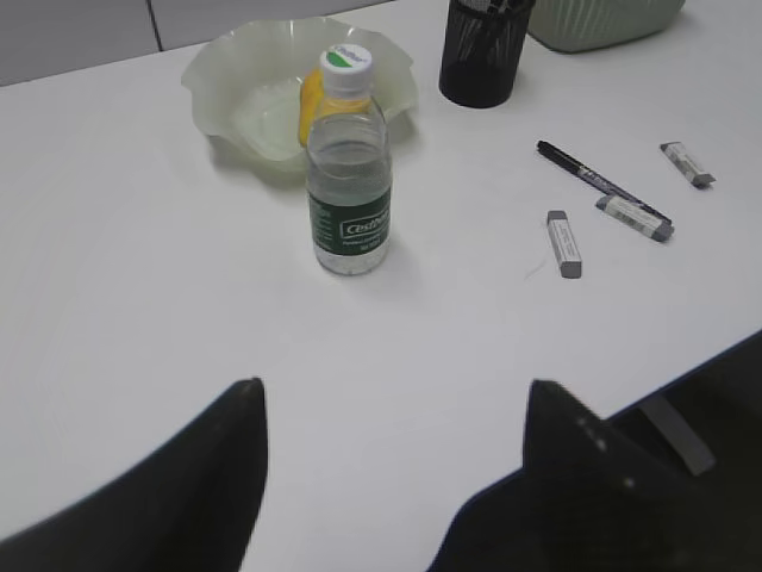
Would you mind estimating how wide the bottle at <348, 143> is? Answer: 53 millimetres
